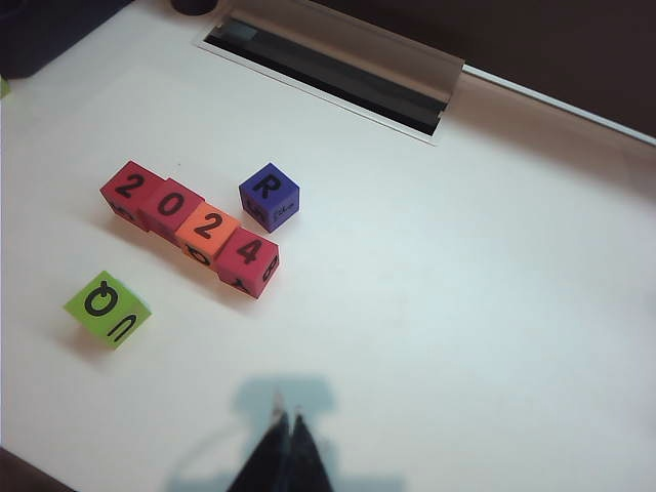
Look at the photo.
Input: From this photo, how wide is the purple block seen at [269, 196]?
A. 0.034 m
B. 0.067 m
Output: B
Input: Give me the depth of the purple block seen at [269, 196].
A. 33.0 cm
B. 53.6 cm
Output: B
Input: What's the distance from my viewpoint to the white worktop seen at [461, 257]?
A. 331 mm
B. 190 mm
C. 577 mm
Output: C
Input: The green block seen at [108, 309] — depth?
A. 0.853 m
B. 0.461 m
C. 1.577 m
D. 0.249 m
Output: B
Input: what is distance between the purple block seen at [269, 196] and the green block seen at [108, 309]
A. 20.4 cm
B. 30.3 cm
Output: A
